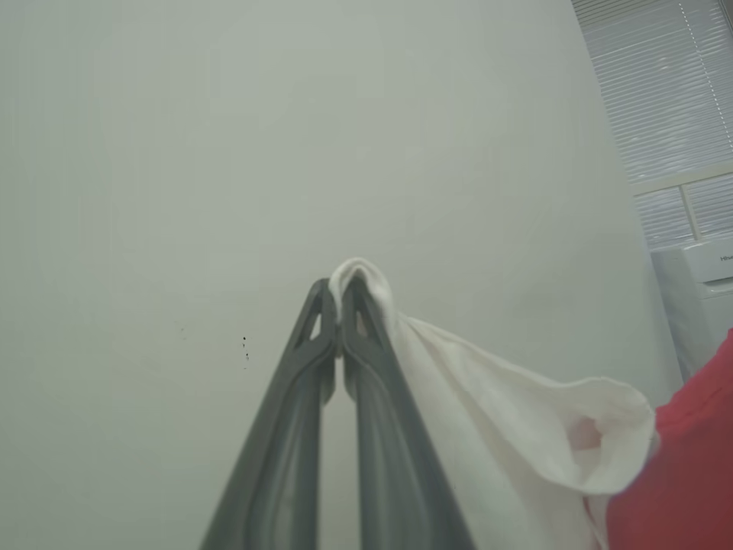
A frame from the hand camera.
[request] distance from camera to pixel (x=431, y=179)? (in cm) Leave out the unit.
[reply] 72.8
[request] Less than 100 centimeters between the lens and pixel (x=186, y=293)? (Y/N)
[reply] Y
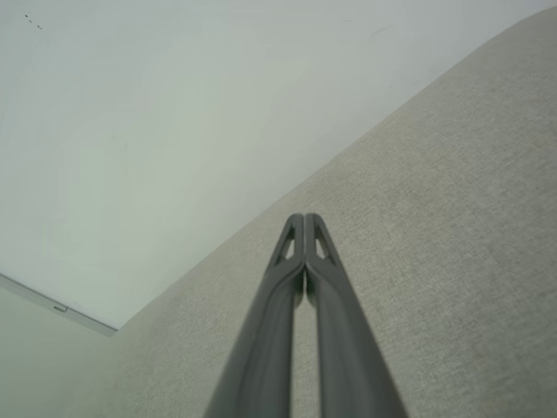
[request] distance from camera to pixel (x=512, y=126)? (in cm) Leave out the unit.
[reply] 21.6
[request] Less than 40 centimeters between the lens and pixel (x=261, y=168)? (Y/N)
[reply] N
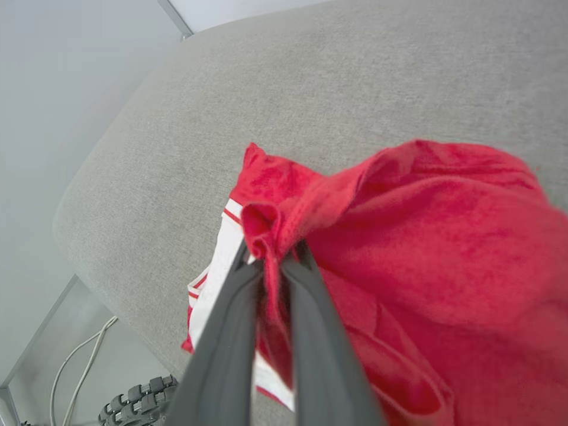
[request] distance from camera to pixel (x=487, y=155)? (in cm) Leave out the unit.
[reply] 17.5
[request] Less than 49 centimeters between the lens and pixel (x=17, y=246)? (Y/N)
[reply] N
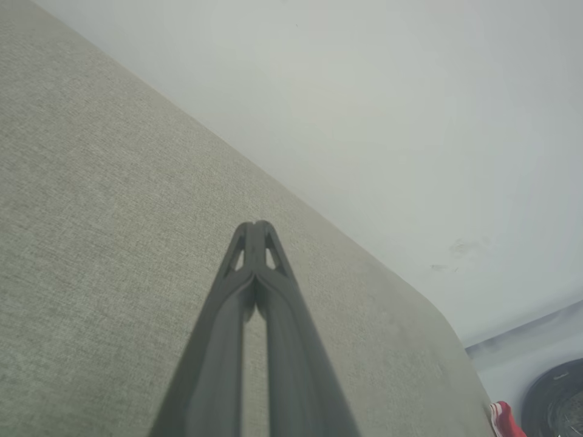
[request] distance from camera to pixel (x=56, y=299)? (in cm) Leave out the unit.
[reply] 15.0
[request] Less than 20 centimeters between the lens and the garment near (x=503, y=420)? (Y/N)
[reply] N
